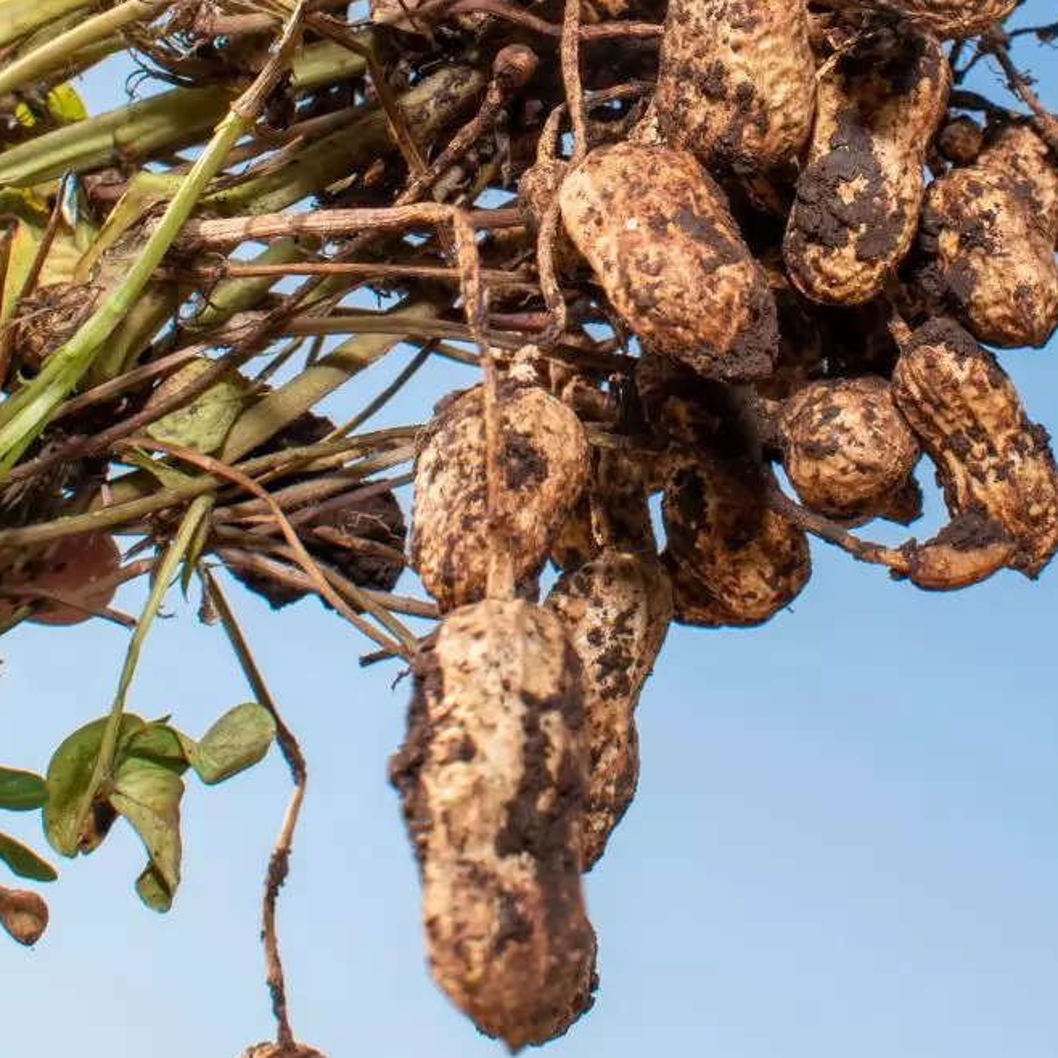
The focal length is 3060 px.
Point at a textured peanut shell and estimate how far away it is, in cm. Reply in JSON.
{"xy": [500, 819], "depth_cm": 29.8}
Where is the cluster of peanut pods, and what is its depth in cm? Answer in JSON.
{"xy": [692, 156], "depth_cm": 33.0}
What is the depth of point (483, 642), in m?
0.304
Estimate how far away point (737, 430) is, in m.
0.350
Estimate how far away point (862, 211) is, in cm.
33.7
